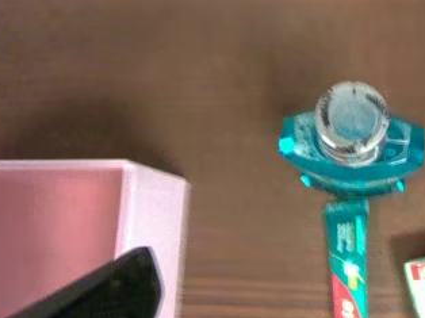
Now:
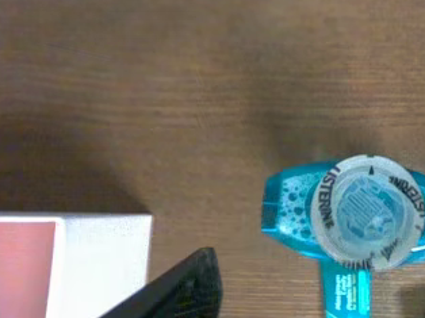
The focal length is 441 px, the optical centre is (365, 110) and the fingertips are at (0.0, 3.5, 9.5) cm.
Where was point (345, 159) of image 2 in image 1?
[336, 84]
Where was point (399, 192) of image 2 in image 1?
[372, 104]
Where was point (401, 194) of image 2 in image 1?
[373, 105]
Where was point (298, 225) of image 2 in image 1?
[306, 147]
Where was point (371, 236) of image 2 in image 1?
[354, 131]
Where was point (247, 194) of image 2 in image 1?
[263, 160]
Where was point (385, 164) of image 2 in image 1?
[363, 86]
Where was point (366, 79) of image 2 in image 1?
[361, 68]
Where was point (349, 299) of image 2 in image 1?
[348, 242]
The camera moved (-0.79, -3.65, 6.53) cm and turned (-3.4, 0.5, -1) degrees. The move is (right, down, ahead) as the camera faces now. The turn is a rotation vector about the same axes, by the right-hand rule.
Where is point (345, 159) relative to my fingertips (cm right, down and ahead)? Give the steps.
In image 1: (336, 84)
Lens distortion: small
With the camera's turn undone = (336, 84) rotated by (3.4, -0.5, 1) degrees = (333, 57)
Disparity in y = 57 - 159 = -102 px
Pixels from centre = 57 - 110 = -53 px
Depth = (focal length × move down - pixels from centre × move ahead) / disparity = (441 × (-3.65) - (-53) × 6.53) / (-102) = (-1609.65 - (-346.09)) / (-102) = -1263.56 / (-102) = 12.4 cm
Right of the camera = (x - centre x) × depth / focal length = (345 - 365) × 12.4 / 441 = -0.6 cm
Down from the camera = (y - centre y) × depth / focal length = (159 - 110) × 12.4 / 441 = 1.4 cm
From the fingertips = (right, down, depth) - fingertips = (-0.6, 1.4, 12.4) - (0.0, 3.5, 9.5) = (-0.6, -2.1, 2.9) cm
If I closed now, would that point be between the fingertips? no
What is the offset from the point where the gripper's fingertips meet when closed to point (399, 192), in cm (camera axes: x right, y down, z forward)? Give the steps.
In image 1: (372, 104)
Lens distortion: small
With the camera's turn undone = (372, 104) rotated by (3.4, -0.5, 1) degrees = (368, 78)
Disparity in y = 78 - 192 = -114 px
Pixels from centre = 78 - 110 = -32 px
Depth = (focal length × move down - pixels from centre × move ahead) / disparity = (441 × (-3.65) - (-32) × 6.53) / (-114) = (-1609.65 - (-208.96)) / (-114) = -1400.69 / (-114) = 12.3 cm
Right of the camera = (x - centre x) × depth / focal length = (399 - 365) × 12.3 / 441 = 0.9 cm
Down from the camera = (y - centre y) × depth / focal length = (192 - 110) × 12.3 / 441 = 2.3 cm
From the fingertips = (right, down, depth) - fingertips = (0.9, 2.3, 12.3) - (0.0, 3.5, 9.5) = (0.9, -1.2, 2.8) cm
If I closed now, would that point be between the fingertips? no
